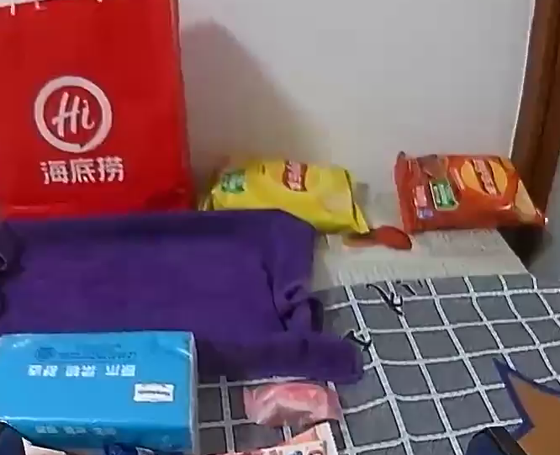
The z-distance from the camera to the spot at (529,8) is 60.3 centimeters.
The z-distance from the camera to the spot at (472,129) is 68.6 centimeters.
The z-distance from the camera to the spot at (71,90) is 47.8 centimeters.
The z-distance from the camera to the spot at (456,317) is 46.9 centimeters.
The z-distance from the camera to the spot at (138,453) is 29.7 centimeters.
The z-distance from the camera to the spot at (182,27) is 58.0 centimeters.
